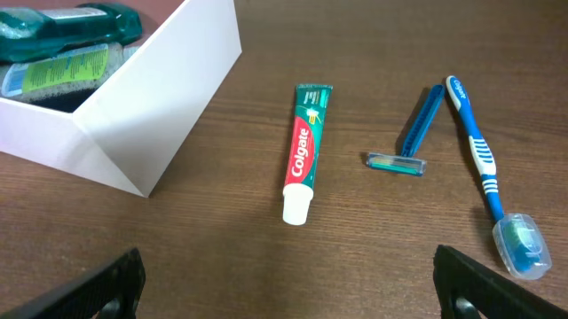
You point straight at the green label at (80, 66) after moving 16.7 cm to the left and 4.3 cm up.
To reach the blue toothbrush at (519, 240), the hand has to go right.
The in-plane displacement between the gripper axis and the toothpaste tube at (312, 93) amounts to 2.7 cm to the right and 1.7 cm up.
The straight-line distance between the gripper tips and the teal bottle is 27.3 cm.
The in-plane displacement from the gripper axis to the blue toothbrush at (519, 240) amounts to 14.4 cm to the right and 4.6 cm down.
